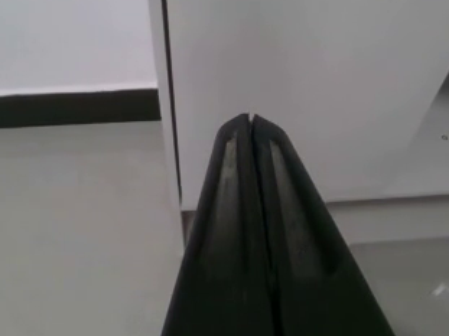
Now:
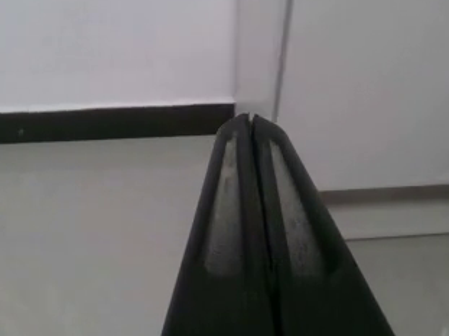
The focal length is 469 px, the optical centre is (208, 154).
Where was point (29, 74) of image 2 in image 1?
out of view
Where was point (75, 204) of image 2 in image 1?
out of view
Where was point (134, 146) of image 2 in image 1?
[55, 136]
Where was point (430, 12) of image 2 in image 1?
[349, 14]
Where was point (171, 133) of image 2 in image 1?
[97, 121]
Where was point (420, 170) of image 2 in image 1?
[359, 185]
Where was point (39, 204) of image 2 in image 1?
out of view
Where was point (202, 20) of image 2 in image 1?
out of view
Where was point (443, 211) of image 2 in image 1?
[396, 217]
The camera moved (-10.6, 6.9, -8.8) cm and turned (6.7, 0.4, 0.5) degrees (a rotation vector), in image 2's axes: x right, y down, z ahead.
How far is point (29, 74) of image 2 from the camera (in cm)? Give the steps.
Match in image 1: out of view, so can't triangulate
Estimated depth ≈ 68.9 cm
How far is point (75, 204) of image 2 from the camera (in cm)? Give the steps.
Match in image 1: out of view, so can't triangulate
Estimated depth ≈ 69.8 cm
